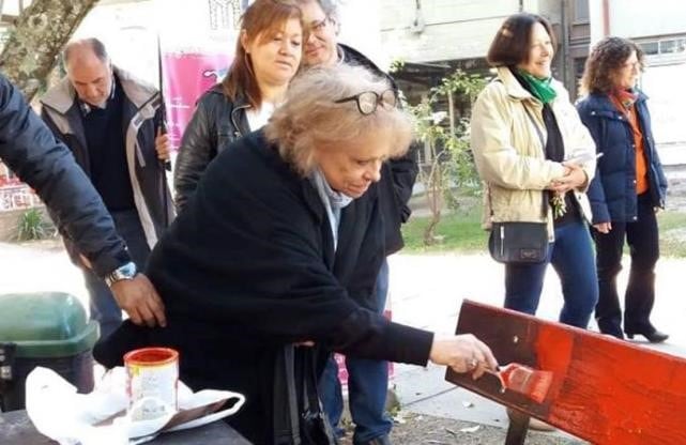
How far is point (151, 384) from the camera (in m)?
1.87
